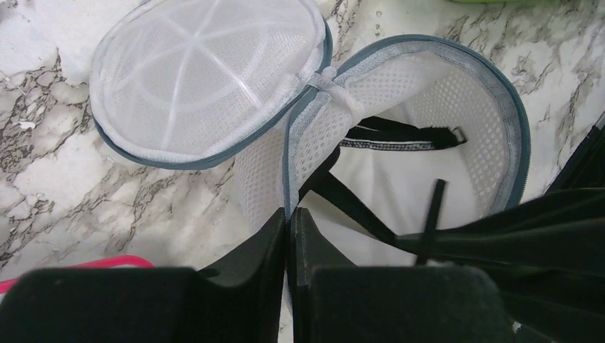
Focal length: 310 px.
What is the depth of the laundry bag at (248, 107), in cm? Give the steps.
Real span ≈ 27.4 cm
Endpoints: (93, 62), (524, 187)
Span in the image = √((524 − 93)² + (187 − 62)²) = 449 px
Distance = focal length × real span / span in the image = 310 × 27.4 / 449 = 18.9 cm
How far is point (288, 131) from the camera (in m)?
0.156
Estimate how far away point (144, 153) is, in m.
0.178
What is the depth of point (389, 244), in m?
0.149
